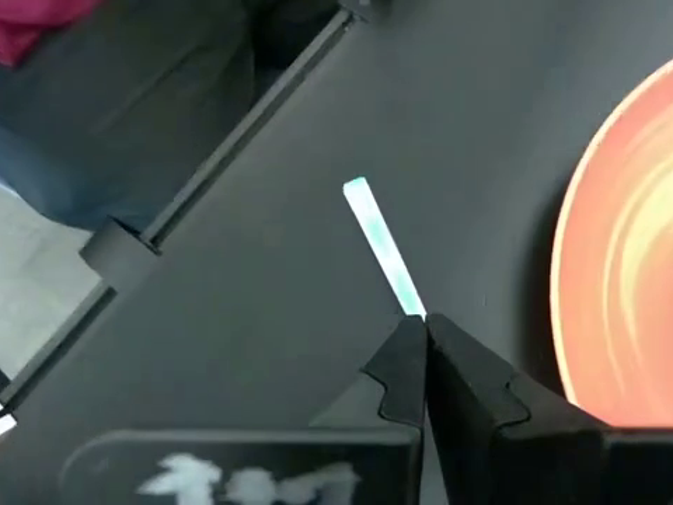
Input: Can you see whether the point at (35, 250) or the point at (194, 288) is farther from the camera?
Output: The point at (35, 250) is further.
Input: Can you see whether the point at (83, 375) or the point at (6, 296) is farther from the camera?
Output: The point at (6, 296) is further.
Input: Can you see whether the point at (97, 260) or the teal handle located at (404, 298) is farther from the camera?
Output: The point at (97, 260) is further.
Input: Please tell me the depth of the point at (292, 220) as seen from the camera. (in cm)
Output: Looks like 22.5 centimeters.
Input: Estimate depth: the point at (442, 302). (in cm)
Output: It's roughly 20.1 centimeters from the lens.
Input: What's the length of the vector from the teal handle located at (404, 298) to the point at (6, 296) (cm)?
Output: ~122.4 centimeters
